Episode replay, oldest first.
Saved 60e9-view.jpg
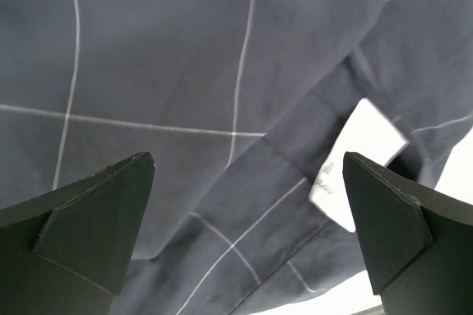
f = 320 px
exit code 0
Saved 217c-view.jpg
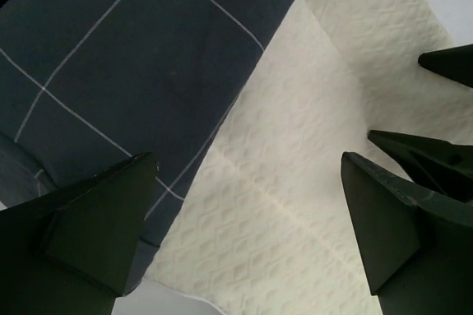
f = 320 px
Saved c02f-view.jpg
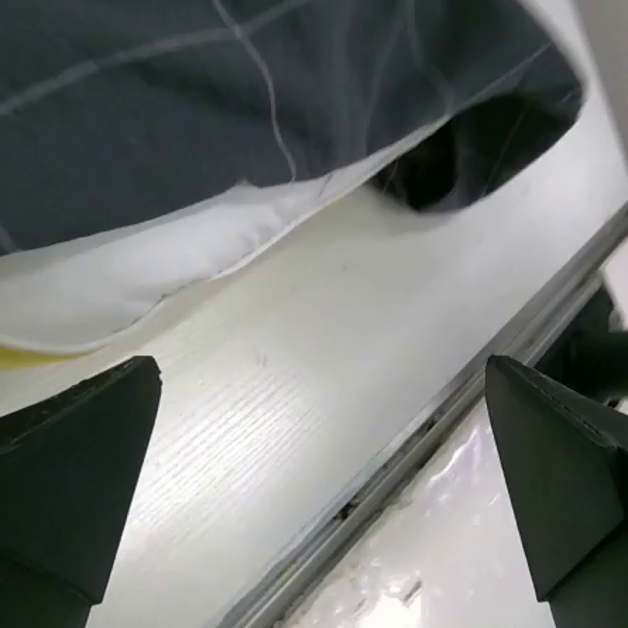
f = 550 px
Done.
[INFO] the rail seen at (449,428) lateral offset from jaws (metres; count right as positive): +0.09
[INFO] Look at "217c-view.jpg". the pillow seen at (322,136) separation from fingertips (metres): 0.12
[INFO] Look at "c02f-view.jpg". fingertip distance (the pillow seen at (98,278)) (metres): 0.08
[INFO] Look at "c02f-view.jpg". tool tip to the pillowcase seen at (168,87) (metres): 0.10
